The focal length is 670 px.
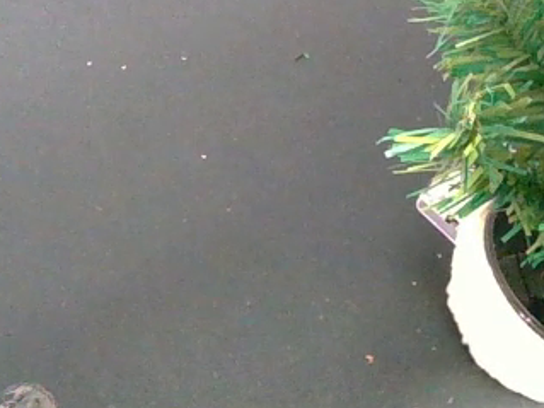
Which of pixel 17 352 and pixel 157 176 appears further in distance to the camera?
pixel 157 176

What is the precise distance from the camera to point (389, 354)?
12.44 inches

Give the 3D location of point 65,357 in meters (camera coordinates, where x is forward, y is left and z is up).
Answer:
(0.306, 0.092, -0.069)

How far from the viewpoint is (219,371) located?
30.8 cm

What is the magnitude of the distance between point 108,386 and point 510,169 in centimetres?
20.0

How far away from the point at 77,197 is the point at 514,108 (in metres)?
0.238

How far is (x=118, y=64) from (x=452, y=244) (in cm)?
22.1

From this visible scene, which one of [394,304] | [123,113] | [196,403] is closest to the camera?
[196,403]

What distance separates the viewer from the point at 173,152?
37.1cm

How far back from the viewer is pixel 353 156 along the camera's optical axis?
0.377 m

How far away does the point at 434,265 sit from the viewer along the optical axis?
0.343 meters

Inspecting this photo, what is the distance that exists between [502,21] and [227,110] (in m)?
0.210

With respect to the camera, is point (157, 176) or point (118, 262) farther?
point (157, 176)

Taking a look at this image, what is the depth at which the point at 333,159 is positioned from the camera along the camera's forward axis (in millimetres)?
375

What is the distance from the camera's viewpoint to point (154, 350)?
311 millimetres

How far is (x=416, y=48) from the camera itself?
16.78 inches

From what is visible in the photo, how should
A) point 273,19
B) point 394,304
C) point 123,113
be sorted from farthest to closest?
point 273,19 > point 123,113 > point 394,304

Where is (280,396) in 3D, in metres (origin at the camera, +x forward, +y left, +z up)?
(0.303, -0.004, -0.087)

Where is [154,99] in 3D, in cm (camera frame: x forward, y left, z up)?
(39.0, 6.7, 6.0)

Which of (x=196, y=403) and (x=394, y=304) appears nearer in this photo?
(x=196, y=403)

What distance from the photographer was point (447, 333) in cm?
32.3

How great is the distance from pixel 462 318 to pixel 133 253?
16.2 cm

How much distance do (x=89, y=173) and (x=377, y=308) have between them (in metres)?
0.166
